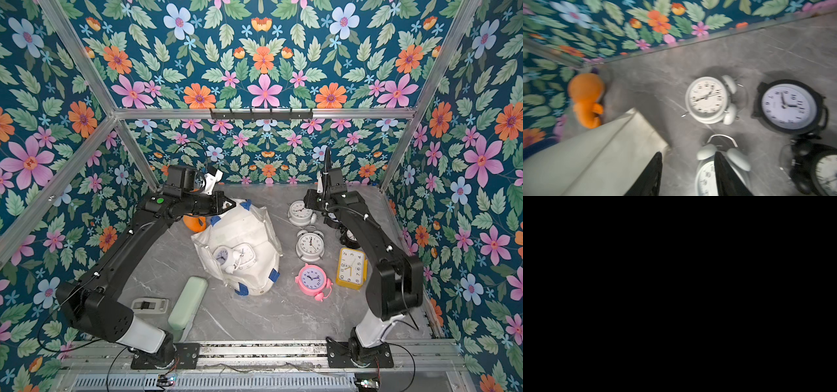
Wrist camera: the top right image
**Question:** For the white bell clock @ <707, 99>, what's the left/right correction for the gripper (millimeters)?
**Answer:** 53 millimeters right, more or less.

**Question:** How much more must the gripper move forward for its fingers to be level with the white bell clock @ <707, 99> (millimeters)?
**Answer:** Around 176 millimeters to go.

